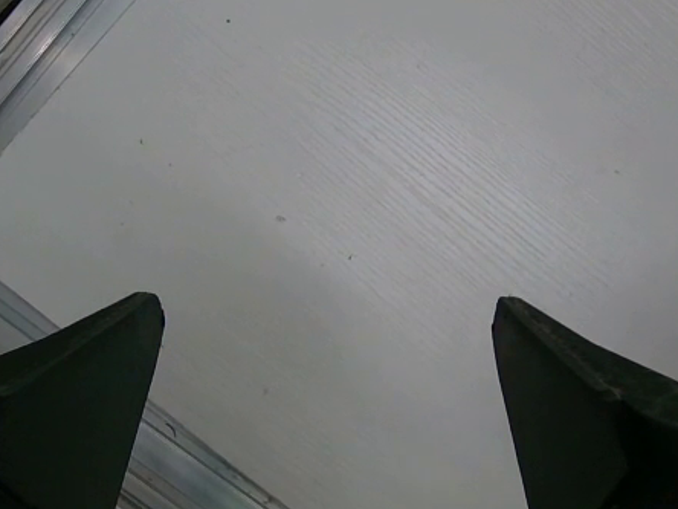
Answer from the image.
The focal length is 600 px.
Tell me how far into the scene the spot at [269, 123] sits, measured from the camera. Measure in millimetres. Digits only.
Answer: 366
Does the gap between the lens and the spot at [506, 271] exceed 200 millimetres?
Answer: yes
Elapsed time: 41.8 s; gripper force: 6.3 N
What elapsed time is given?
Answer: The elapsed time given is 41.8 s.
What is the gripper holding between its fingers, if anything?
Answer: Nothing, it's empty.
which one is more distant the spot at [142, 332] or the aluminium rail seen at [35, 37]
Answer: aluminium rail seen at [35, 37]
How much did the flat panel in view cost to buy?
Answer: The photo can't show what the panel cost, so I can't tell.
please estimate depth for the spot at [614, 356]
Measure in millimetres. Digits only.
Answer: 100
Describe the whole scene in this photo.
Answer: Two dark gripper fingers reach in from the lower left and lower right over a pale, flat surface with faint grain-like lines and a few small dark specks. Silvery metal strips run diagonally at the upper left and lower left.
